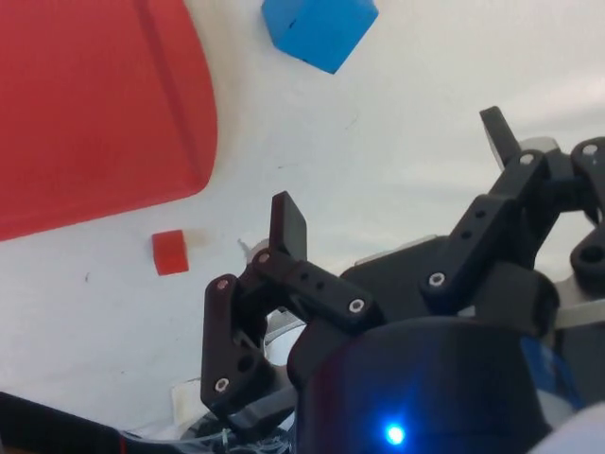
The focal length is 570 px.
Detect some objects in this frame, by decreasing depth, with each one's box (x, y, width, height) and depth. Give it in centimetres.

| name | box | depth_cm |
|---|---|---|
| small red cube | [152, 230, 37, 45] | 54.3 |
| red plastic tray | [0, 0, 216, 239] | 42.2 |
| blue block | [262, 0, 116, 74] | 36.0 |

